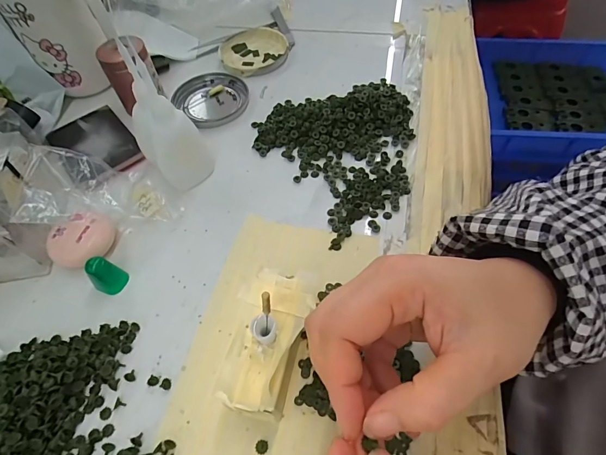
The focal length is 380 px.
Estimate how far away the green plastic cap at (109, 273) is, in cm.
27.8
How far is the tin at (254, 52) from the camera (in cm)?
44.7
